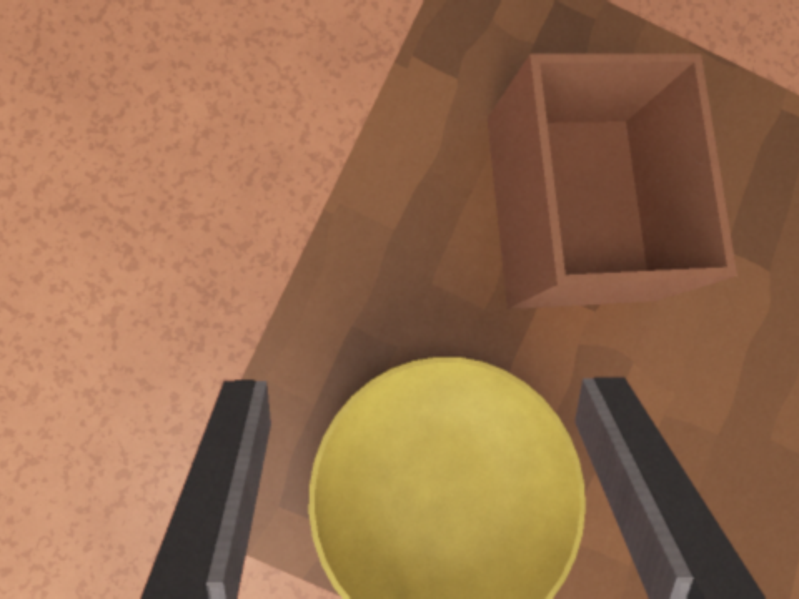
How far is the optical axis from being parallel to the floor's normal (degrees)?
13
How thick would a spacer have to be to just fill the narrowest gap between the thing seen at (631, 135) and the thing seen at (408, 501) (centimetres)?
4.5
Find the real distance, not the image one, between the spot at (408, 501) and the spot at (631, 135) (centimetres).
28.5
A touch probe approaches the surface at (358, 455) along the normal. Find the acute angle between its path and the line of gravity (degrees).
34
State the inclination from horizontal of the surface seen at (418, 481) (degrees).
0
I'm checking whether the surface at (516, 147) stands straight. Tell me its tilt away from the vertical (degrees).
0
